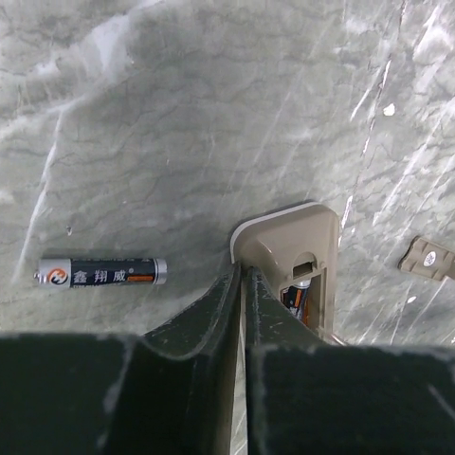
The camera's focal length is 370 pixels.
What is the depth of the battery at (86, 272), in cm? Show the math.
Actual size ≈ 4.3 cm
Edges: (35, 273), (166, 272)
Size in pixels = √((166 − 35)² + (273 − 272)²) = 131 px
Distance = focal length × actual size / size in pixels = 370 × 4.3 / 131 = 12.1 cm
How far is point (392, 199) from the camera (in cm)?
19.9
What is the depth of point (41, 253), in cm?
12.3
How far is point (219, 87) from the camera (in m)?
0.128
